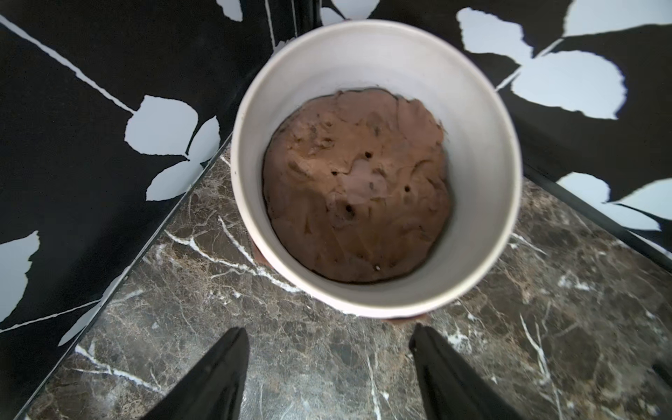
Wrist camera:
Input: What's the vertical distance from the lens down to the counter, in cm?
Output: Approximately 32.7 cm
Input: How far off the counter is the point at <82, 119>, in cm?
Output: Approximately 13.6 cm
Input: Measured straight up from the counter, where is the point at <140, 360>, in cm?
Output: Approximately 0.0 cm
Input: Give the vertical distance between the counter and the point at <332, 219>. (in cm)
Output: Approximately 11.6 cm
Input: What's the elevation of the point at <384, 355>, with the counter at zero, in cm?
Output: Approximately 0.0 cm
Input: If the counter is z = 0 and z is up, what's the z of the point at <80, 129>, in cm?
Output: Approximately 13.2 cm
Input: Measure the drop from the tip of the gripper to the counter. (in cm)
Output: Approximately 22.4 cm
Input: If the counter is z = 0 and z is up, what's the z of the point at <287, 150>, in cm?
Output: Approximately 11.8 cm
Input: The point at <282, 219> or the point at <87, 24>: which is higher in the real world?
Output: The point at <87, 24>
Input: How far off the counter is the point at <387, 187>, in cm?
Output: Approximately 11.5 cm
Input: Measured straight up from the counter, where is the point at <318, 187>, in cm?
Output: Approximately 11.7 cm
